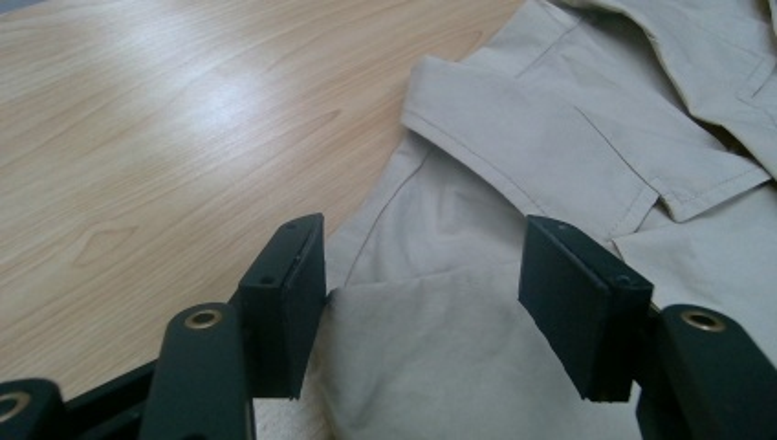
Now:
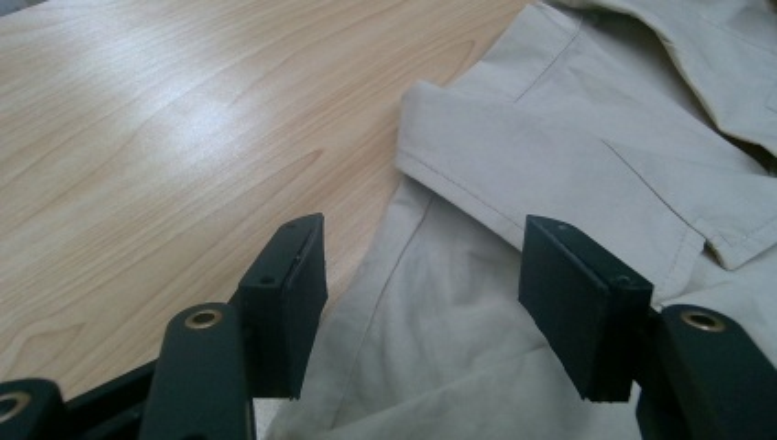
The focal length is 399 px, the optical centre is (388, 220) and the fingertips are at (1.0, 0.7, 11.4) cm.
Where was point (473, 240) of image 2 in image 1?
[461, 181]
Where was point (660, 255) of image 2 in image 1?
[617, 203]
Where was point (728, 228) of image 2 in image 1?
[680, 188]
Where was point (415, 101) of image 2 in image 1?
[421, 71]
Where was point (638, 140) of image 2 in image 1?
[615, 117]
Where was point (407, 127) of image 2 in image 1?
[413, 91]
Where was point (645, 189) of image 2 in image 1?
[611, 151]
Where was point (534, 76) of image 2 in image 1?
[529, 60]
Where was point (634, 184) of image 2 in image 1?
[601, 145]
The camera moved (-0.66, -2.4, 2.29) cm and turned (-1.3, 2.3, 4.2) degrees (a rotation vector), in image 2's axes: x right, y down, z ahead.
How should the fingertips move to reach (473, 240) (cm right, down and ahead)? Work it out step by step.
In image 1: (461, 181)
Lens distortion: small
Without the rotation = (461, 181) rotated by (1.3, -2.3, -4.2) degrees = (441, 167)
Disparity in y = 167 - 240 = -73 px
Pixels from centre = 167 - 220 = -53 px
Depth = (focal length * move down - pixels from centre * move ahead) / disparity = (399 * (-2.4) - (-53) * 2.29) / (-73) = (-957.6 - (-121.37)) / (-73) = -836.23 / (-73) = 11.5 cm
Right of the camera = (x - centre x) * depth / focal length = (473 - 388) * 11.5 / 399 = 2.4 cm
Down from the camera = (y - centre y) * depth / focal length = (240 - 220) * 11.5 / 399 = 0.6 cm
From the fingertips = (right, down, depth) - fingertips = (2.4, 0.6, 11.5) - (1.0, 0.7, 11.4) = (1.4, -0.1, 0.1) cm
If I closed now, would that point be between the fingertips? yes
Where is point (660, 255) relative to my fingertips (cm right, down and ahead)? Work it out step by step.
In image 1: (617, 203)
Lens distortion: small
Without the rotation = (617, 203) rotated by (1.3, -2.3, -4.2) degrees = (594, 179)
Disparity in y = 179 - 255 = -76 px
Pixels from centre = 179 - 220 = -41 px
Depth = (focal length * move down - pixels from centre * move ahead) / disparity = (399 * (-2.4) - (-41) * 2.29) / (-76) = (-957.6 - (-93.89)) / (-76) = -863.71 / (-76) = 11.4 cm
Right of the camera = (x - centre x) * depth / focal length = (660 - 388) * 11.4 / 399 = 7.8 cm
Down from the camera = (y - centre y) * depth / focal length = (255 - 220) * 11.4 / 399 = 1.0 cm
From the fingertips = (right, down, depth) - fingertips = (7.8, 1.0, 11.4) - (1.0, 0.7, 11.4) = (6.8, 0.3, 0.0) cm
If I closed now, would that point be between the fingertips? no
